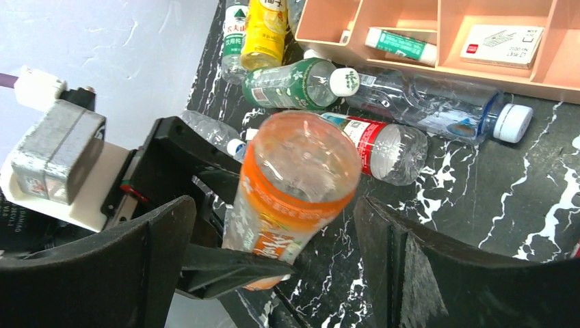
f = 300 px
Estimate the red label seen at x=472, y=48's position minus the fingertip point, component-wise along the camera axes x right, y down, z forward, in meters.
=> 0.176, -0.127, 0.122
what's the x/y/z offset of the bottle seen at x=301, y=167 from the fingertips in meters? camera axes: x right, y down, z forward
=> 0.014, -0.017, 0.002
